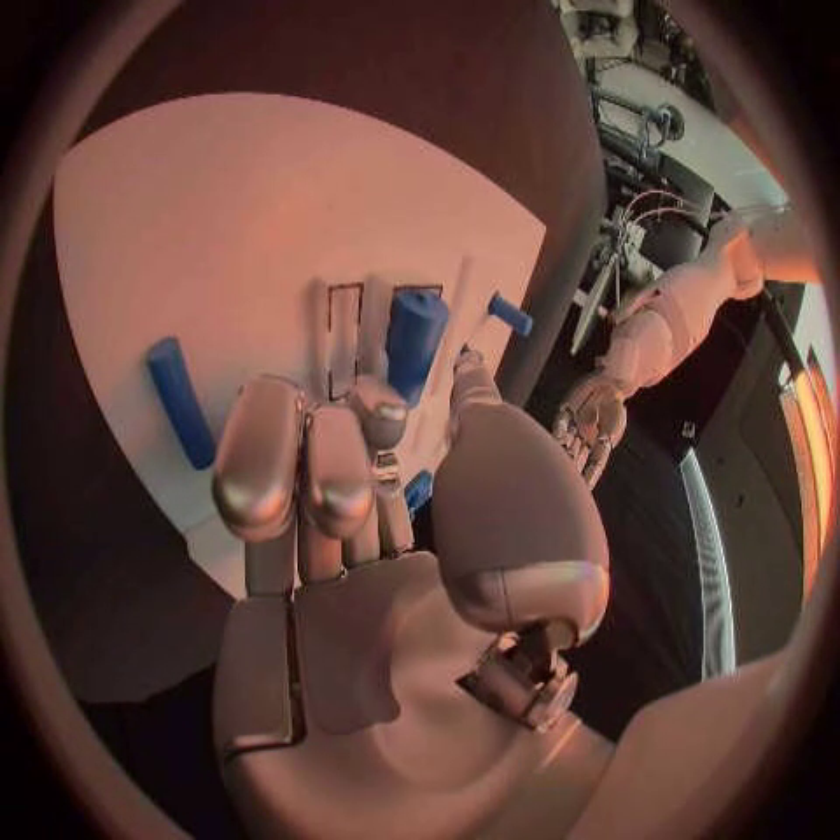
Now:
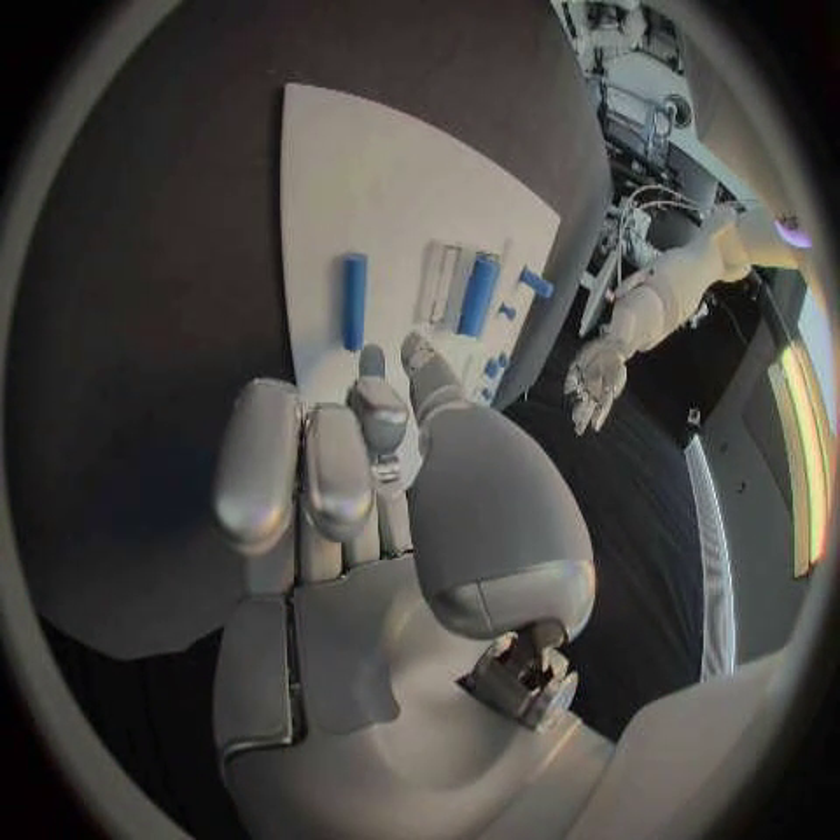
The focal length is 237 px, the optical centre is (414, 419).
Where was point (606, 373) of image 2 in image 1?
[602, 415]
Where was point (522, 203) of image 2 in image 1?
[487, 207]
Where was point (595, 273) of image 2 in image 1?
[588, 290]
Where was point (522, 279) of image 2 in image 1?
[492, 310]
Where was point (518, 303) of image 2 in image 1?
[489, 342]
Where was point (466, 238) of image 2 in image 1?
[387, 265]
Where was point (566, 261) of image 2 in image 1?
[552, 281]
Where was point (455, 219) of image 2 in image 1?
[360, 239]
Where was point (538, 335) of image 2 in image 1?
[522, 366]
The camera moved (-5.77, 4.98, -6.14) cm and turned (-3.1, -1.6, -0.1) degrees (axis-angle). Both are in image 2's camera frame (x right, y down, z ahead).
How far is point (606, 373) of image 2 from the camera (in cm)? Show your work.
In image 1: (602, 415)
Lens distortion: too large to triangulate
Depth by eye ≈ 34.2 cm
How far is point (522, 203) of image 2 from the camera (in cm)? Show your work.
In image 1: (487, 207)
Lens distortion: too large to triangulate
Depth by eye ≈ 20.6 cm
